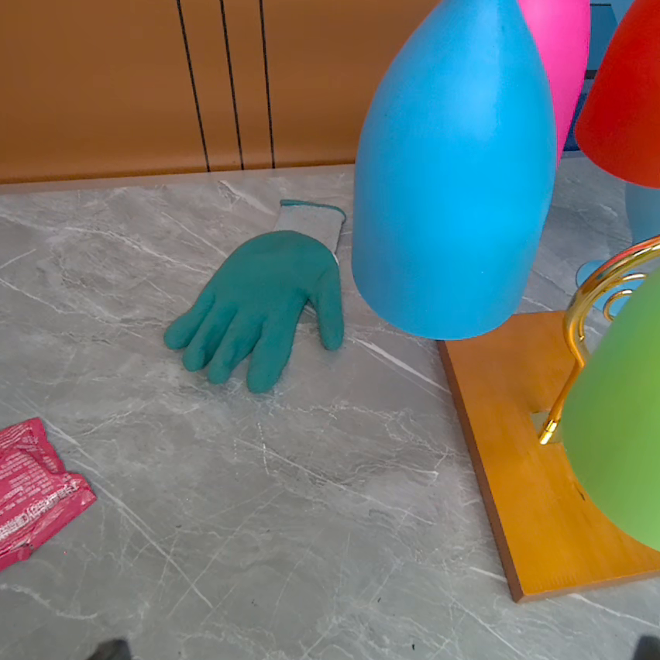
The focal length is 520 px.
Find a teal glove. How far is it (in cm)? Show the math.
Pixel: (281, 271)
Edges: (201, 369), (335, 259)
Size in the image = sqrt((335 - 201)^2 + (369 - 259)^2) = 173 px
Real size: about 15.1 cm
Depth = focal length * real size / size in the image = 520 * 15.1 / 173 = 45.4 cm
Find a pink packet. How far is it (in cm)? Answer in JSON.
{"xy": [8, 497], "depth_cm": 32.7}
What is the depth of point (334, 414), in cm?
40.1
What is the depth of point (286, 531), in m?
0.347
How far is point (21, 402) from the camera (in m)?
0.383
